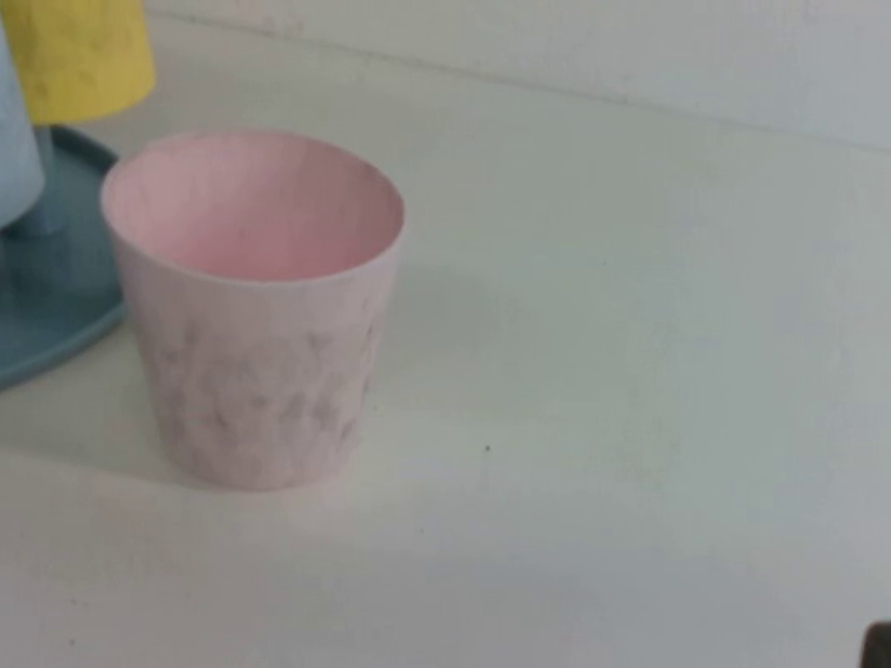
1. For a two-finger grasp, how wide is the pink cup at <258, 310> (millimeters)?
roughly 71 millimeters
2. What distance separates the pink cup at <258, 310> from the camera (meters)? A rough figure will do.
That's 0.25 meters.
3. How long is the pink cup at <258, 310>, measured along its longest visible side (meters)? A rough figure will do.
0.11 meters.
